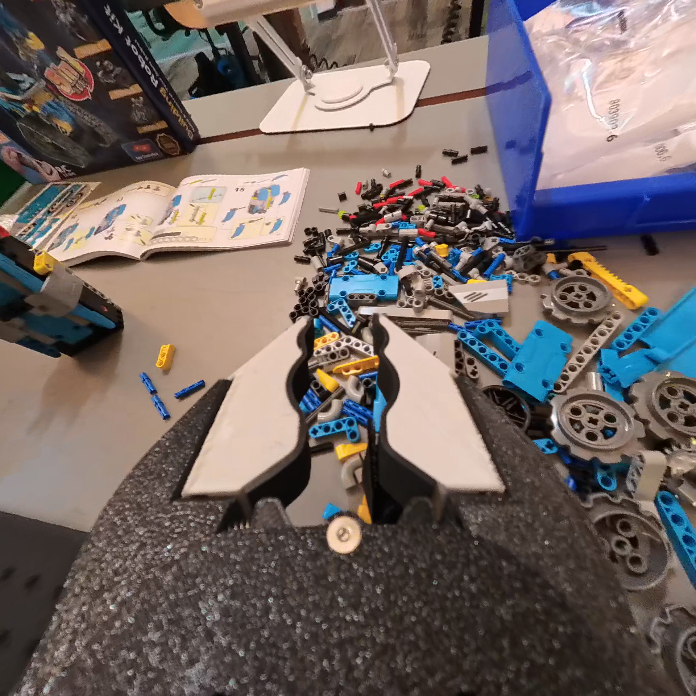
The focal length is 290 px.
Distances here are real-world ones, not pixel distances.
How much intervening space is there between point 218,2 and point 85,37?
165 mm

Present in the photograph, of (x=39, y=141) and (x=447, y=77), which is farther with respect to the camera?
(x=39, y=141)

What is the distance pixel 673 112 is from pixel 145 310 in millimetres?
420

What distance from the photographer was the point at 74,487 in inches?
8.44

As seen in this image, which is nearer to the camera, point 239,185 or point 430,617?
point 430,617

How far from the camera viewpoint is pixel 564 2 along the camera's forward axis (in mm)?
241

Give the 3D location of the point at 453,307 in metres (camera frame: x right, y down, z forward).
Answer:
(0.078, -0.030, 0.215)

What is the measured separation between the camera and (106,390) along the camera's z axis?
0.25 metres

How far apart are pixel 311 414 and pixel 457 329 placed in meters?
0.12

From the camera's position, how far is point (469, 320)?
21.1cm

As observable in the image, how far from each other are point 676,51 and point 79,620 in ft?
1.13

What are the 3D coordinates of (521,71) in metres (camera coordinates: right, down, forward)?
(0.116, -0.184, 0.194)

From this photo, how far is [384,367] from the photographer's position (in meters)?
0.11

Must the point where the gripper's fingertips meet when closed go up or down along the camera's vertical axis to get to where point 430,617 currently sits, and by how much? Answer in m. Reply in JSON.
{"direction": "down", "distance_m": 0.054}

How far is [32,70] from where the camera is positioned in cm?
35.8

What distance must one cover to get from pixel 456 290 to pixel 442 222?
0.260ft

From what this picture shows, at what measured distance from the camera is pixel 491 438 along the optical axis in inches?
2.90

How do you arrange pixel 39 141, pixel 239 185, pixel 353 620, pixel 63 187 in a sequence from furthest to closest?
1. pixel 63 187
2. pixel 39 141
3. pixel 239 185
4. pixel 353 620

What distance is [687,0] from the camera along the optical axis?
18.1cm

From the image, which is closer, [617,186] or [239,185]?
[617,186]

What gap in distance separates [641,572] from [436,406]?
0.438ft

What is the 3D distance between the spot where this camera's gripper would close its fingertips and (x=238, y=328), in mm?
141

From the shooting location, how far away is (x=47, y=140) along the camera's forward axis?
0.44 metres

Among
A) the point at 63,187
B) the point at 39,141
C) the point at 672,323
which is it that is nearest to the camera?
the point at 672,323

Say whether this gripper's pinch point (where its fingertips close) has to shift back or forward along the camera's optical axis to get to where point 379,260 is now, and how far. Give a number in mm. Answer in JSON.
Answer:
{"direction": "forward", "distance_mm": 101}

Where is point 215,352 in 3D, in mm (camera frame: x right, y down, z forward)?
(-113, 4, 249)

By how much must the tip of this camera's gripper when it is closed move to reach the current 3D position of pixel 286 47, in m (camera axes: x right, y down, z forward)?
(-0.084, -0.396, 0.248)
